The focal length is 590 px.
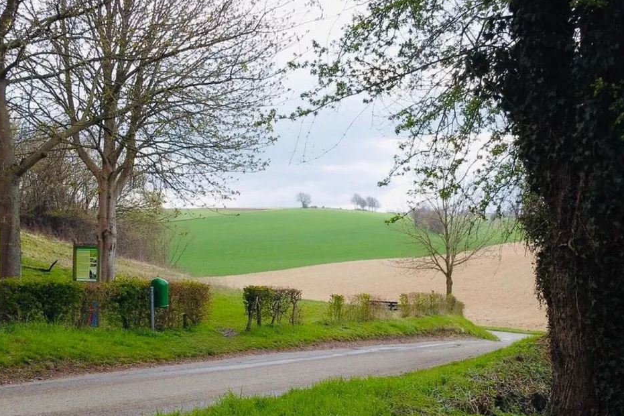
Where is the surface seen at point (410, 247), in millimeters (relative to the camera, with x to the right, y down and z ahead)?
(10266, 4214, 61650)

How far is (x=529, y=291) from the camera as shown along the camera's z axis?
44837 millimetres

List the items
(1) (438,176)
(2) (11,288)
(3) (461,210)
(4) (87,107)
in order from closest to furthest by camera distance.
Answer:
(1) (438,176) < (2) (11,288) < (4) (87,107) < (3) (461,210)

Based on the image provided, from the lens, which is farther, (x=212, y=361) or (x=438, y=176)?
(x=212, y=361)

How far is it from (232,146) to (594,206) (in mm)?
13748

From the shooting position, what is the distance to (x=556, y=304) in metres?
5.80

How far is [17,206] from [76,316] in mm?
3603

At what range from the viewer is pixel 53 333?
1139 centimetres

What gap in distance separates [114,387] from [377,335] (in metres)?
12.3

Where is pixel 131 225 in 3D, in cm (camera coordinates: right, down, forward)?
(-1013, 104, 3253)

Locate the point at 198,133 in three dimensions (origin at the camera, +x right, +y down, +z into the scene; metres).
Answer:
(-3.28, -2.10, 17.05)

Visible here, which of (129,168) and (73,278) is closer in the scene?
(73,278)

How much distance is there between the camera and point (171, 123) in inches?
630

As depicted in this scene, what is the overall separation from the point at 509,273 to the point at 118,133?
42.7 metres

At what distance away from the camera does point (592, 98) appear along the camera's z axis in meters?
5.38

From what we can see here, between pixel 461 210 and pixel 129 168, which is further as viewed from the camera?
pixel 461 210

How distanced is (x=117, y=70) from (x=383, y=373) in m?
11.9

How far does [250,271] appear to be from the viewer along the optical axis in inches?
2062

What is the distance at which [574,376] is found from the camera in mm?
5570

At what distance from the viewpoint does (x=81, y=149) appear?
697 inches

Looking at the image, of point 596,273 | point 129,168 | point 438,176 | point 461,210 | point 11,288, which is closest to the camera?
point 596,273

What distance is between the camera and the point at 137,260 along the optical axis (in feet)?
111

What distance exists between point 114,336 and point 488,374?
302 inches
